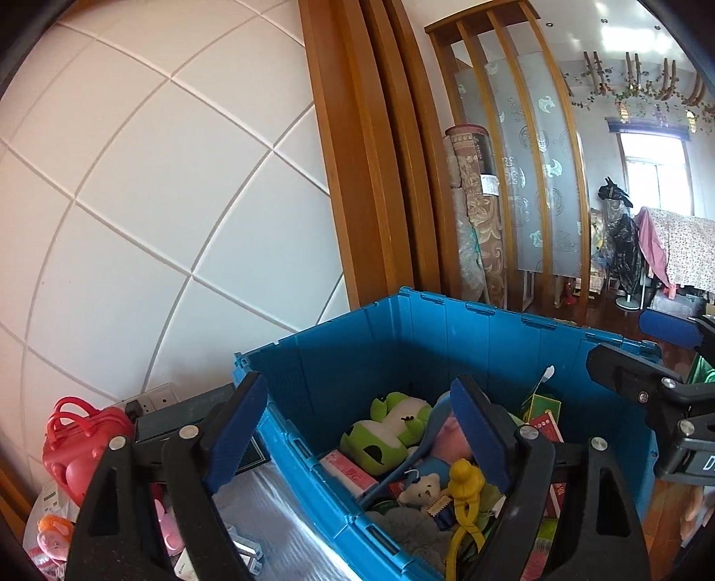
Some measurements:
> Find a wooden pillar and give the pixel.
371,179
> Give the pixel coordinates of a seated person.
This image doesn't seem to have a seated person in it.
